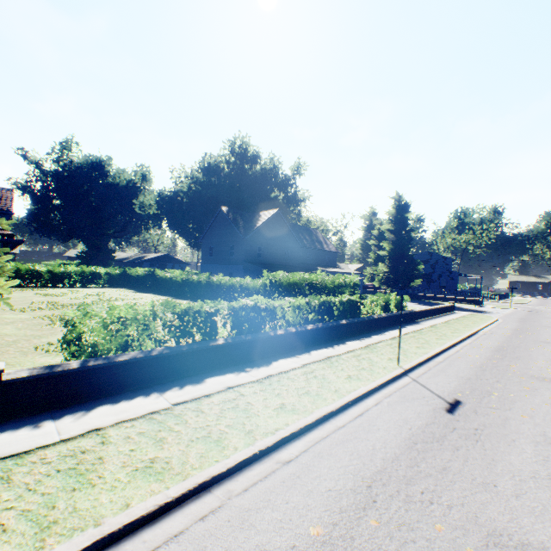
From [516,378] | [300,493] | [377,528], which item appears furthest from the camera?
[516,378]

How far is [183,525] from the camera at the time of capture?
3.05 meters

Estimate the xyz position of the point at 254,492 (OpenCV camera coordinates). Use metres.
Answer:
(-0.27, 2.80, 3.56)

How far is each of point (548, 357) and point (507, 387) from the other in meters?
5.77

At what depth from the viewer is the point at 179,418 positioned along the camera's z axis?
4.98 m

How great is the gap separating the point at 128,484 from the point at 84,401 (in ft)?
9.07

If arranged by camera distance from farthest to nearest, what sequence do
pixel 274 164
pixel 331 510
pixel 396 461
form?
1. pixel 274 164
2. pixel 396 461
3. pixel 331 510

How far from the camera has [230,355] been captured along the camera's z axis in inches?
316

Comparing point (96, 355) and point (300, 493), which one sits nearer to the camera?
point (300, 493)

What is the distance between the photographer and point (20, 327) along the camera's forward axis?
11.4m

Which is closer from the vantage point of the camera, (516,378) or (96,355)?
(96,355)

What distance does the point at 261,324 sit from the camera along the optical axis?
9883 mm

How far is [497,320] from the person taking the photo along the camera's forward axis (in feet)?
71.2

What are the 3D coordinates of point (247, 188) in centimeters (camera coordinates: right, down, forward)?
(-573, -1771, 5638)

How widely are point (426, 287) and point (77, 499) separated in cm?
6570

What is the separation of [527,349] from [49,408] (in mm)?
16990

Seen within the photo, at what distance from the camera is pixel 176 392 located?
6055 mm

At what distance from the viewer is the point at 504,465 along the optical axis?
14.2 feet

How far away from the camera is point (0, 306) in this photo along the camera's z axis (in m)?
16.0

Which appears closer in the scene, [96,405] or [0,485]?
[0,485]

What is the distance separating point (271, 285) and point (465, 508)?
53.6 feet

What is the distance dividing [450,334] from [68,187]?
7002 cm

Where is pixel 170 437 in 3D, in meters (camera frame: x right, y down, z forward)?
(-1.69, 2.60, 4.41)
